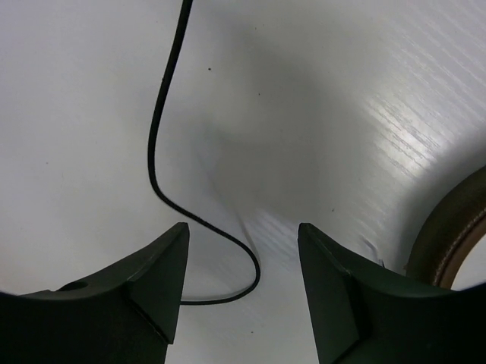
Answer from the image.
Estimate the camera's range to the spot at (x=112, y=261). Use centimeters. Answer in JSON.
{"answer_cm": 20.7}
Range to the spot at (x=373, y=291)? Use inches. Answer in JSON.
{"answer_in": 2.5}
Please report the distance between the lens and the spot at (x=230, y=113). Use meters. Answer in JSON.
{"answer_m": 0.156}
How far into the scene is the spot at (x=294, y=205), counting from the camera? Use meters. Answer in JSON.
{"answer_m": 0.161}
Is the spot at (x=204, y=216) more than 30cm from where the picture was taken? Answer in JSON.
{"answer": false}
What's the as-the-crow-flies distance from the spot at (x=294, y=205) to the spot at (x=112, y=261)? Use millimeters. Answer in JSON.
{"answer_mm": 135}
